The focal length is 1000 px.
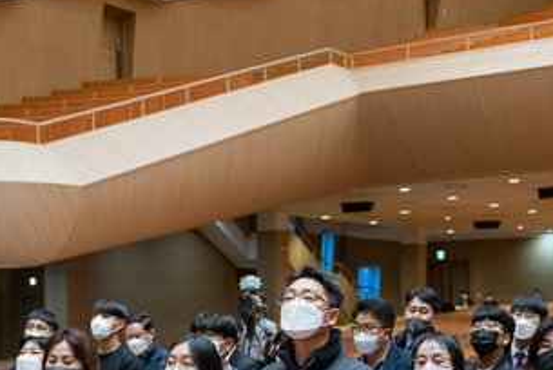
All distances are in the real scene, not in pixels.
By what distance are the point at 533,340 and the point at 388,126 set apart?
13372 mm

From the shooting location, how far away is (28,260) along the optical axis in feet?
43.5

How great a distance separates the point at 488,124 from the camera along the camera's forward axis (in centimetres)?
1652

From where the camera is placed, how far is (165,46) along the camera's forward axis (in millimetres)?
19598

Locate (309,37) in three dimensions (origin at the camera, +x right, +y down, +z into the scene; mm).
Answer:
(713, -3205, 22016)

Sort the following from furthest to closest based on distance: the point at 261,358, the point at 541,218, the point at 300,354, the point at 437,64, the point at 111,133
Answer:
the point at 541,218
the point at 437,64
the point at 111,133
the point at 261,358
the point at 300,354

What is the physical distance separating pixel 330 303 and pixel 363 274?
83.9 ft

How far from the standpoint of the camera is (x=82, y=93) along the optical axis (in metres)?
17.4

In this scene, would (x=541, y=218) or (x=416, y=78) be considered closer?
(x=416, y=78)

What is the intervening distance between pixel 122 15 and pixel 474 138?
716 cm

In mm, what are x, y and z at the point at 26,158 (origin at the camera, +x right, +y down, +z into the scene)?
(-3203, -330, 12805)

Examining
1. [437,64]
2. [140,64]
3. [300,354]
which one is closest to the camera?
[300,354]

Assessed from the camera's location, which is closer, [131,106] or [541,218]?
[131,106]

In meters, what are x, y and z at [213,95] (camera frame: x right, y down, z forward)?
(-0.95, -1.33, 15.01)

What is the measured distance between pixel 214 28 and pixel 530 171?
22.7 feet

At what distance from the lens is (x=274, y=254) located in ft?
70.5

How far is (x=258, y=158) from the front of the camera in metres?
15.5

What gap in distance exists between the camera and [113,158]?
13510 millimetres

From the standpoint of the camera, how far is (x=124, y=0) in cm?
1879

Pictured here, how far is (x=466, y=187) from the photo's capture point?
65.3 ft

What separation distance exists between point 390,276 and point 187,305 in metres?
10.2

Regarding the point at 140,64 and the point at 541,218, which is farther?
the point at 541,218

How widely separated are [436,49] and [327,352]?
1380 cm
